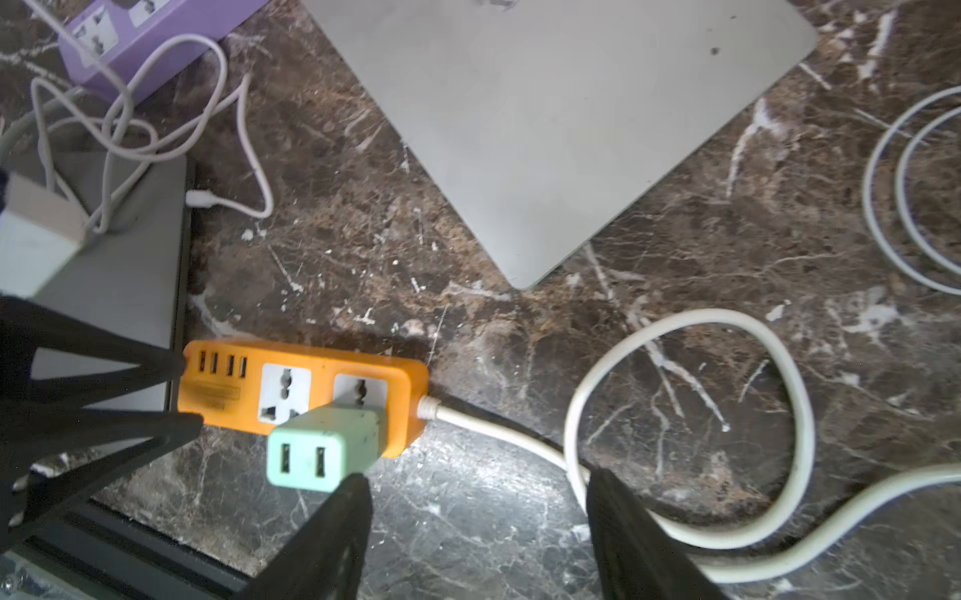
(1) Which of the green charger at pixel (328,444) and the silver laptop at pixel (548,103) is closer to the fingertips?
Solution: green charger
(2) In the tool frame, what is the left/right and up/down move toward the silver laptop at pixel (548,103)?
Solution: right: 1.6 inches and up: 3.8 inches
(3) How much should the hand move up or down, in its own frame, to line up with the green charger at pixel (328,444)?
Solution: down: 1.4 inches
